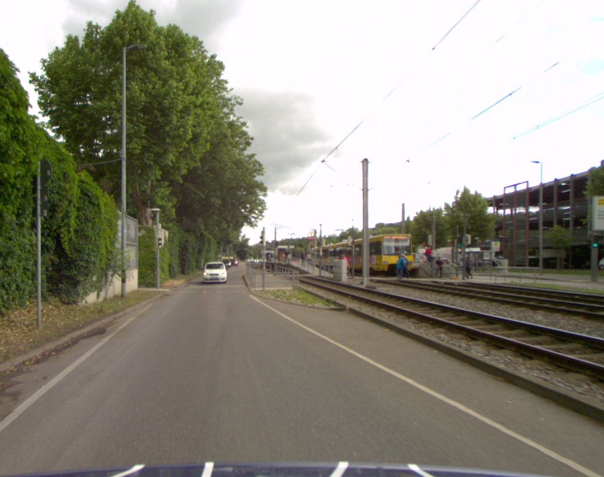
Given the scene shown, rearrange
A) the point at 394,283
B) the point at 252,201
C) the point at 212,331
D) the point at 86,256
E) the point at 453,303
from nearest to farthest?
the point at 212,331 < the point at 86,256 < the point at 453,303 < the point at 394,283 < the point at 252,201

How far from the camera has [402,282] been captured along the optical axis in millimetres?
27474

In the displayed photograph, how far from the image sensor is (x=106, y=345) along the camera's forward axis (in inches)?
284

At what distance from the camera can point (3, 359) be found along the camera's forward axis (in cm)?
528

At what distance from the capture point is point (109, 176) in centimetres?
2169

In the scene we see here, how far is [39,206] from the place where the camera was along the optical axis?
718cm

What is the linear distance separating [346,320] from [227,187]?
98.8 ft

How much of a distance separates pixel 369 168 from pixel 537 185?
4462 cm

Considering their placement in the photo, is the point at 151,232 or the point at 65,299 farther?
the point at 151,232

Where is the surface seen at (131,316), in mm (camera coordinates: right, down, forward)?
(-5344, 2404, 11336)

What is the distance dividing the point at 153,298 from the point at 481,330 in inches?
451

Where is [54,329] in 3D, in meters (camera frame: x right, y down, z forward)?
(-5.46, 1.99, 7.65)

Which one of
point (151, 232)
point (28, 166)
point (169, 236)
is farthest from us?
point (169, 236)

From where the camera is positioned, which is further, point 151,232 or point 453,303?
point 151,232

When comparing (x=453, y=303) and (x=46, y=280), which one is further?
(x=453, y=303)

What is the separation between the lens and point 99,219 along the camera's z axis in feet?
37.2

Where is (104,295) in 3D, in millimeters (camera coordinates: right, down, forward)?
(-7282, 2057, 13237)

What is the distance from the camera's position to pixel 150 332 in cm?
889

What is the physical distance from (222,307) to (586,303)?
11998 millimetres

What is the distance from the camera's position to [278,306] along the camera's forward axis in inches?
545

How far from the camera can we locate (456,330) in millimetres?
8574

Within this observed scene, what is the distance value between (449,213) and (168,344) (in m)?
56.5

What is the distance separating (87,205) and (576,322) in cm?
1301
